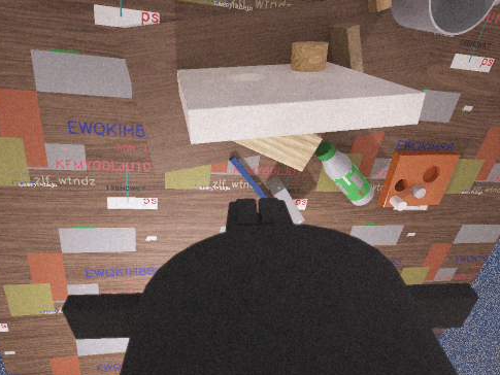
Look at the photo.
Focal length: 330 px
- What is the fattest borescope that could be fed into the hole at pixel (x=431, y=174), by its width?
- 1.3 in.
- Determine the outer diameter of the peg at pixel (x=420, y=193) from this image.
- 0.8 in.
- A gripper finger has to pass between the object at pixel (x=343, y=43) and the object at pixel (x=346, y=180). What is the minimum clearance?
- 3.8 in.
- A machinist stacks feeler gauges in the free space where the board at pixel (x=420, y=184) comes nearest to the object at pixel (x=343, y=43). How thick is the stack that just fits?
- 7.1 in.
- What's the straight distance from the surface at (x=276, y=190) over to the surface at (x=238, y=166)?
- 2.8 in.
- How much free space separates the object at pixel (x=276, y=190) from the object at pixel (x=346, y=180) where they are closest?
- 2.7 in.
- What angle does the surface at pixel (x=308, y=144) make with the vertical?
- 90°.
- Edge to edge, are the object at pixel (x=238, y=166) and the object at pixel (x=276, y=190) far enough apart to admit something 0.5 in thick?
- No.
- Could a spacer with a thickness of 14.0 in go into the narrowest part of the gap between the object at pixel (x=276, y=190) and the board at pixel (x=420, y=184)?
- No.
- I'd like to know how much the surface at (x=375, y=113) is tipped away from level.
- 0°.
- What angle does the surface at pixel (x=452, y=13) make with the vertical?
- 4°.
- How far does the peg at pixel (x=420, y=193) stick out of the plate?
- 0.6 in.
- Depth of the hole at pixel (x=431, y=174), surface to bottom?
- 0.5 in.
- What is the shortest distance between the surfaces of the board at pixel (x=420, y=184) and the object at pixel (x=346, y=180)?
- 1.6 in.
